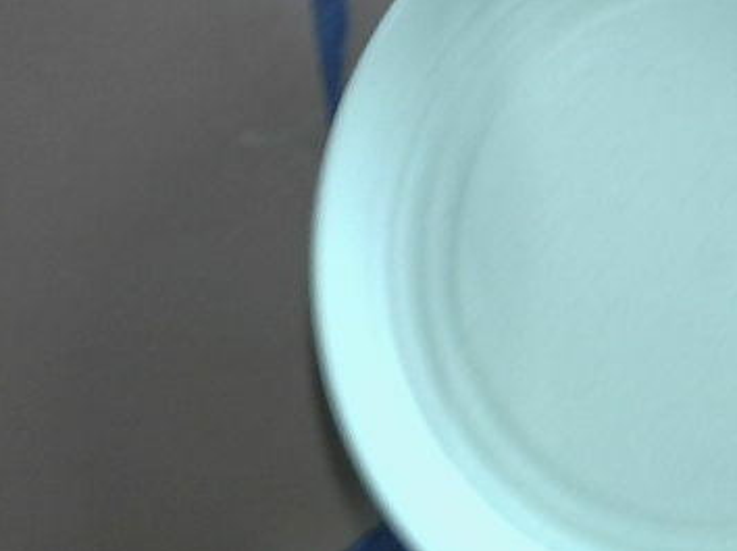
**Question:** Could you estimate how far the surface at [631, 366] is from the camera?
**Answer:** approx. 27.2 centimeters

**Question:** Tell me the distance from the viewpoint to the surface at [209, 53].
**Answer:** approx. 27.5 centimeters

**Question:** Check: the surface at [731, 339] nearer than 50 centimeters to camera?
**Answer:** yes

